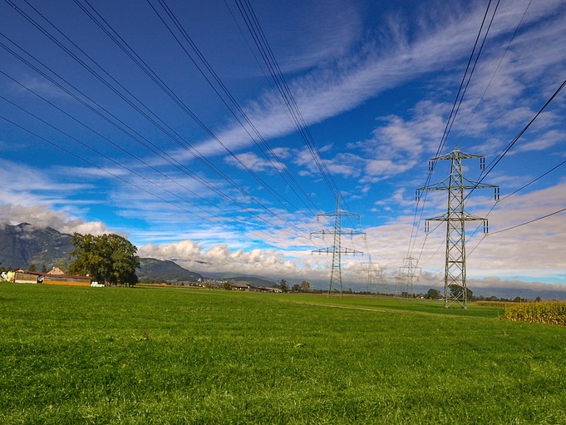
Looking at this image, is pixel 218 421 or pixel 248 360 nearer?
pixel 218 421

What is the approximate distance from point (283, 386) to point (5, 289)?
56.8 metres

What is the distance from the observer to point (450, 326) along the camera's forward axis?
93.3 ft

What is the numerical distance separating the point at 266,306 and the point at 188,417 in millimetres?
40244

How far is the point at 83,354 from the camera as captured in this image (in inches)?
397

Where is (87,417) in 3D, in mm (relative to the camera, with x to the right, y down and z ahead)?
(-3050, 3213, 5679)

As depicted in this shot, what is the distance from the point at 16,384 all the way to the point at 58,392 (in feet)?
3.61

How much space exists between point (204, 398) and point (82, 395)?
2.25 meters

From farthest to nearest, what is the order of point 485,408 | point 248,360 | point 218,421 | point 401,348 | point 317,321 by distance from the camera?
point 317,321 > point 401,348 > point 248,360 > point 485,408 > point 218,421

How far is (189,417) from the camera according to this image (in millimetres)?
5869

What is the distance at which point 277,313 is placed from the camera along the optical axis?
1291 inches

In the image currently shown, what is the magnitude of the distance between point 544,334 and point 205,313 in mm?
23466

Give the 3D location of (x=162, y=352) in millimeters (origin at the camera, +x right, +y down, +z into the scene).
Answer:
(-3616, 4228, 10981)

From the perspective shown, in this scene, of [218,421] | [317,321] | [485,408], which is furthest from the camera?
[317,321]

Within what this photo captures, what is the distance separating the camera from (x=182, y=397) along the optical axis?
6.85m

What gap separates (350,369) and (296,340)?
18.8 ft

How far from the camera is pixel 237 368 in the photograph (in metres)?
9.48

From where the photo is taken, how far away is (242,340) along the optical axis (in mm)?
14654

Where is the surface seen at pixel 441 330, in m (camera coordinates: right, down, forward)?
(10.48, 7.89, 24.31)

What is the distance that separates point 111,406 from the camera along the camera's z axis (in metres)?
6.25

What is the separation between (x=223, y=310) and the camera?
31.6 meters

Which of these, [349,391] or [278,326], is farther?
[278,326]
